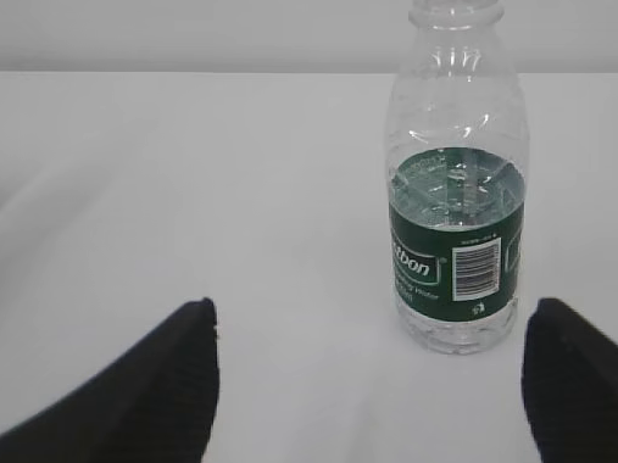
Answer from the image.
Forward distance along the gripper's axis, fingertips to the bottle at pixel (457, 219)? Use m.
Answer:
0.109
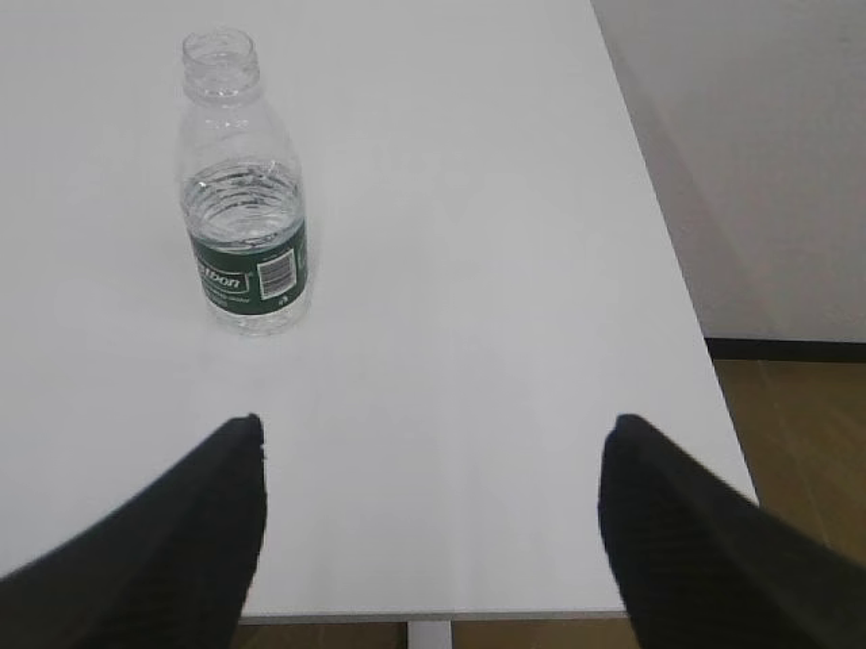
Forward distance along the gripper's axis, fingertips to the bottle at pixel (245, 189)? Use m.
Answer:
0.205
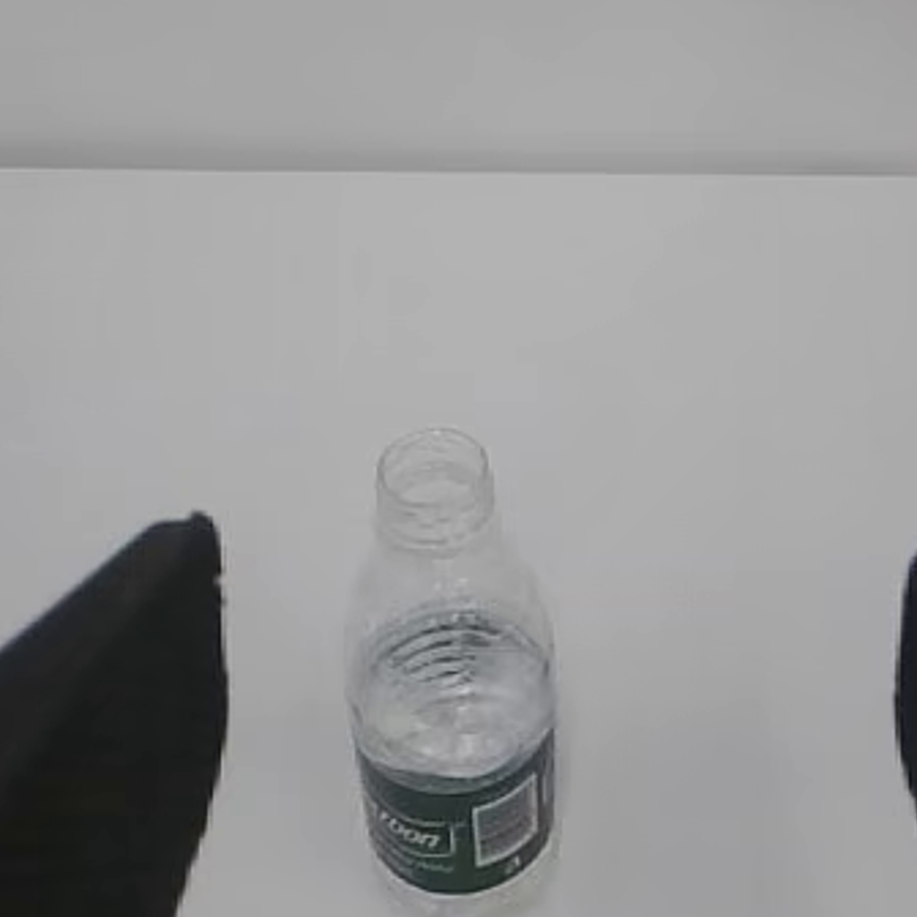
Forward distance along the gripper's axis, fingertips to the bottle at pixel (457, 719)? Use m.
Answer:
0.182
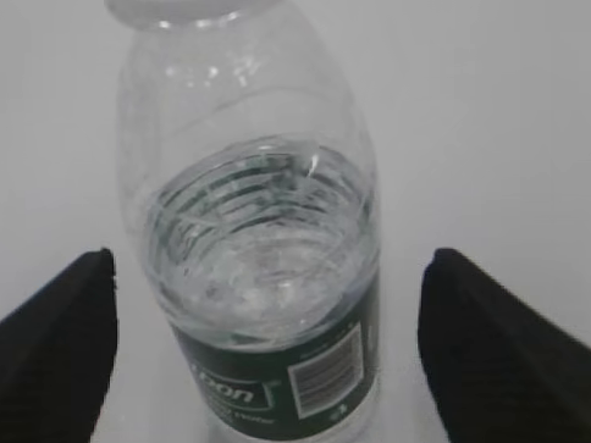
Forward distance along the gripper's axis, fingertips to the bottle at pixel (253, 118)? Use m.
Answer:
0.192
